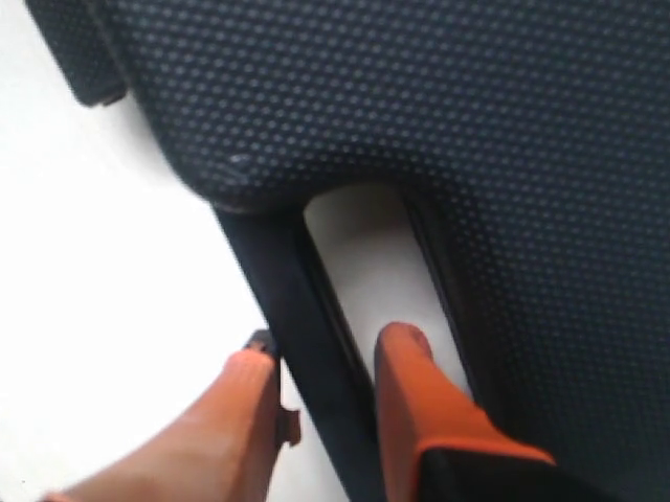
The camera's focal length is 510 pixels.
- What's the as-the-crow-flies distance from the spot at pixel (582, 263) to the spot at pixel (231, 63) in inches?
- 2.9 inches
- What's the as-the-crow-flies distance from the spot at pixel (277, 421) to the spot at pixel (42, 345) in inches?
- 3.5 inches
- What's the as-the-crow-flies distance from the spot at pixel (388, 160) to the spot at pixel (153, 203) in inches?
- 3.1 inches
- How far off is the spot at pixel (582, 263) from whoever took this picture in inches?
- 4.0 inches
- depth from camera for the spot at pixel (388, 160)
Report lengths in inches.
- 3.5 inches
